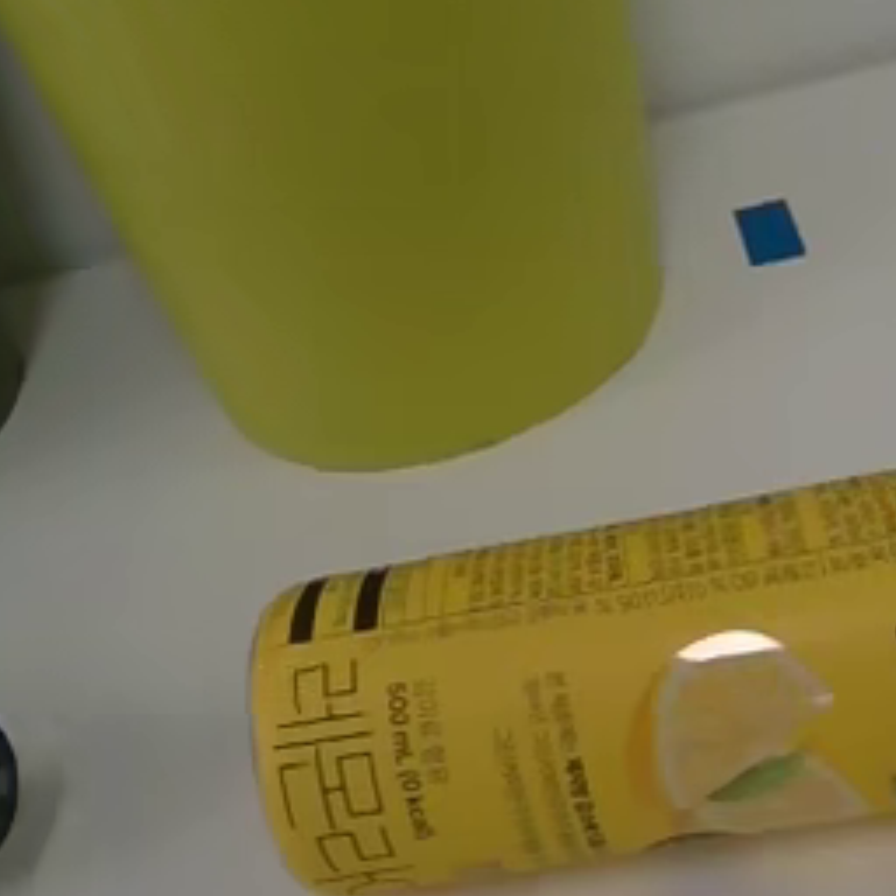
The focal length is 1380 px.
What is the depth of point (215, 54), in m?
0.332
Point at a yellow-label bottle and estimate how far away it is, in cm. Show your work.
Location: (859, 642)
Endpoints: (764, 496), (818, 821)
Size in pixels = sqrt((818 - 764)^2 + (821 - 496)^2) = 329 px
Physical size: about 6.1 cm
Depth = focal length * physical size / size in pixels = 1380 * 6.1 / 329 = 25.6 cm
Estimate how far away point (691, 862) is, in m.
0.280
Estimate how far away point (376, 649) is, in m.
0.265
